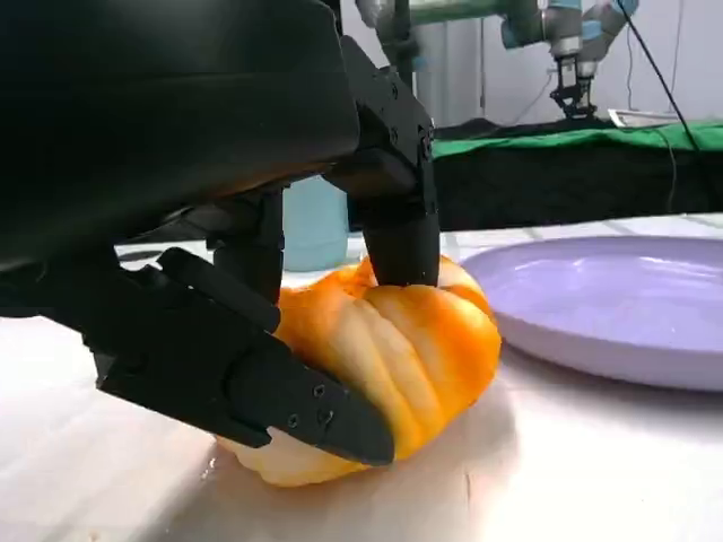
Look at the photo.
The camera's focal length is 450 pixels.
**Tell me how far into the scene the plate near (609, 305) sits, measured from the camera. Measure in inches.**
roughly 10.1 inches

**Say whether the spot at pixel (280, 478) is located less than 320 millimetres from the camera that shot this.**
yes

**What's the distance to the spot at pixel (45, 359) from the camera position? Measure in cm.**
roughly 25.8 centimetres

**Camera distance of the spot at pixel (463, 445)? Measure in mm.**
roughly 154 millimetres

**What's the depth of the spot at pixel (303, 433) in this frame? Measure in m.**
roughly 0.098 metres

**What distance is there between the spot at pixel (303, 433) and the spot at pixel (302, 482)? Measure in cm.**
roughly 4.2 centimetres

